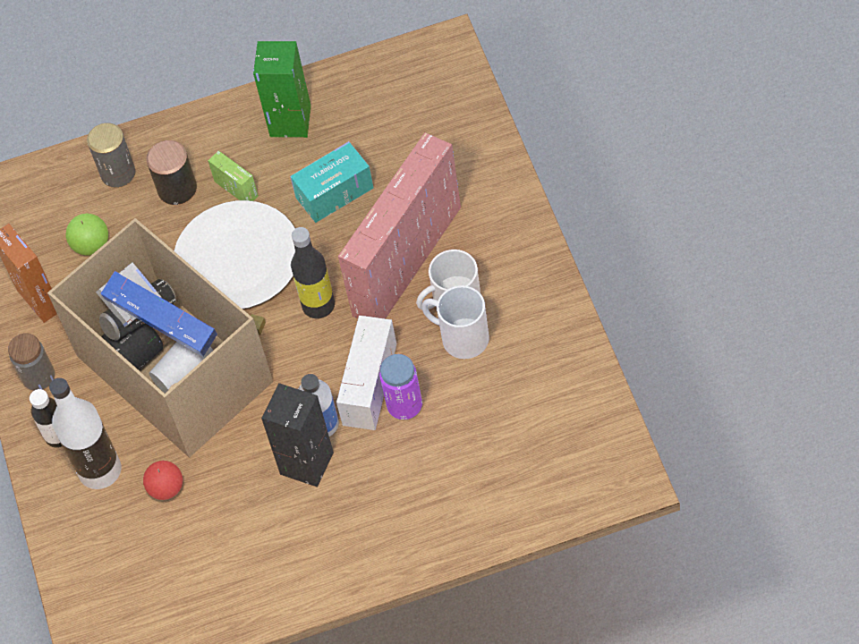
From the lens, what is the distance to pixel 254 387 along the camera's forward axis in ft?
12.481

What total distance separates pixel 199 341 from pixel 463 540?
0.552 metres

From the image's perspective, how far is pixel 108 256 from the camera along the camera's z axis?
3.778 metres

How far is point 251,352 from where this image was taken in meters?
3.721

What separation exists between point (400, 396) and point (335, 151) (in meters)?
0.533

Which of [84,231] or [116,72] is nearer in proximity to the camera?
[84,231]

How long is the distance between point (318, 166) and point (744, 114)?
1253 millimetres

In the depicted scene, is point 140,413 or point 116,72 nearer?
point 140,413

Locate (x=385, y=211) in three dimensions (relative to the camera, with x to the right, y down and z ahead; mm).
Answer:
(-76, -189, 3757)

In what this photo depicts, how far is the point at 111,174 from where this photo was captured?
4039mm

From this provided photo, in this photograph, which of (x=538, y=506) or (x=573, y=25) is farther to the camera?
(x=573, y=25)

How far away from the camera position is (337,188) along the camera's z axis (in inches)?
155.86

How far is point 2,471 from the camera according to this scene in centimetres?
455.1

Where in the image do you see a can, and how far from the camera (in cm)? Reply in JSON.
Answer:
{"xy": [171, 172], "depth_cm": 395.6}

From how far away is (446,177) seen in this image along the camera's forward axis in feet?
12.657

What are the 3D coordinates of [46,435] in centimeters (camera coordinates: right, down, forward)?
(-65.8, 19.4, 377.7)

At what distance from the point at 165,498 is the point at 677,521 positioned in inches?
44.95

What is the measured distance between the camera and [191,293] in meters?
3.824
